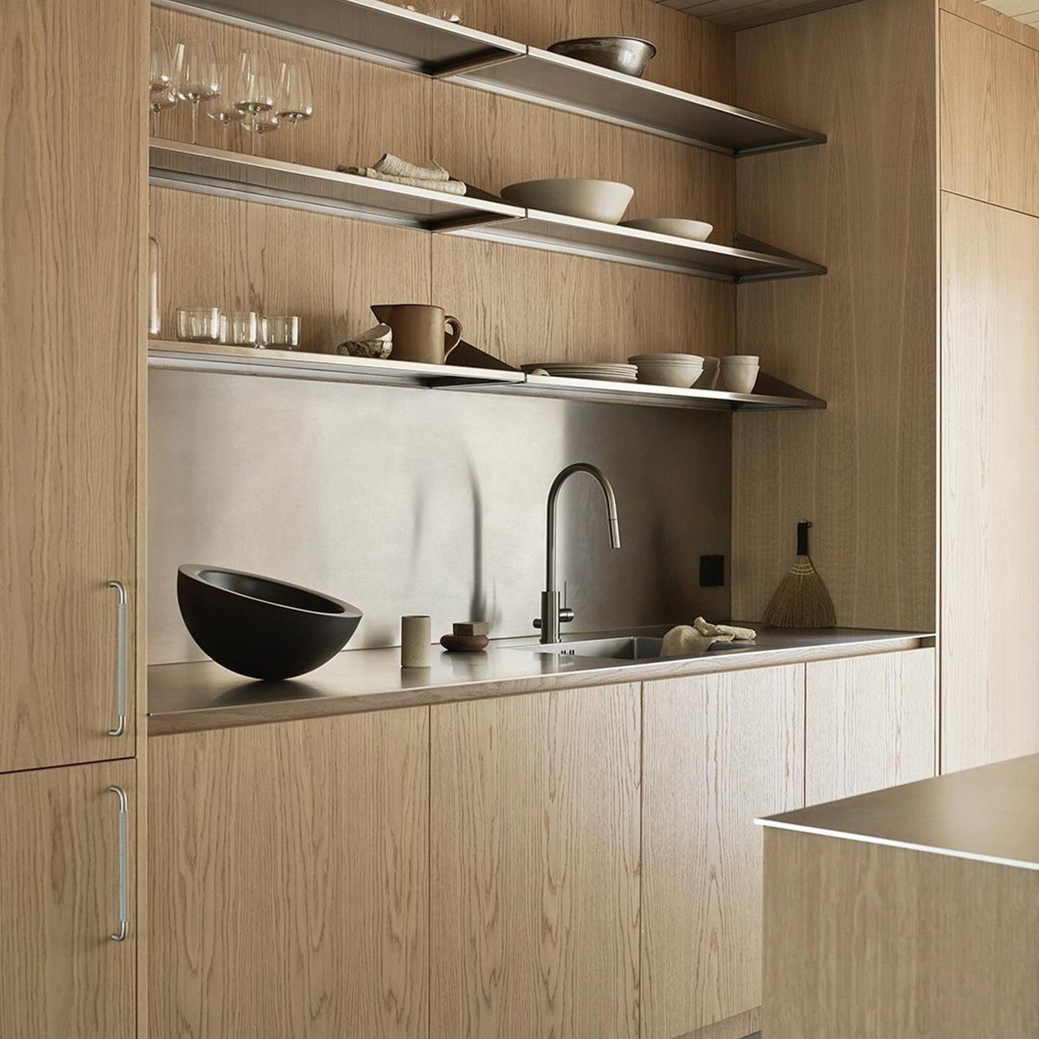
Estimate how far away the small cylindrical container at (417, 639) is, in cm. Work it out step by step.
Edge pixels: (416, 615), (415, 669)
Physical size ≈ 11.1 cm
Size in the image = √((416 - 415)² + (669 - 615)²) = 54 px
Focal length ≈ 1440 px
Depth = focal length × physical size / size in the image = 1440 × 11.1 / 54 = 296.0 cm
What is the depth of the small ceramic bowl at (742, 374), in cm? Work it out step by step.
Edge pixels: (720, 369), (759, 369)
Physical size ≈ 10.8 cm
Size in the image = 759 - 720 = 39 px
Depth = focal length × physical size / size in the image = 1440 × 10.8 / 39 = 398.8 cm
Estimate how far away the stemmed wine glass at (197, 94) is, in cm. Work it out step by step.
Edge pixels: (196, 44), (196, 143)
Physical size ≈ 18.8 cm
Size in the image = 143 - 44 = 99 px
Depth = focal length × physical size / size in the image = 1440 × 18.8 / 99 = 273.5 cm
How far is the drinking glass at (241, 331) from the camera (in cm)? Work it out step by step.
Edge pixels: (220, 329), (261, 329)
Physical size ≈ 8.0 cm
Size in the image = 261 - 220 = 41 px
Depth = focal length × physical size / size in the image = 1440 × 8.0 / 41 = 281.0 cm
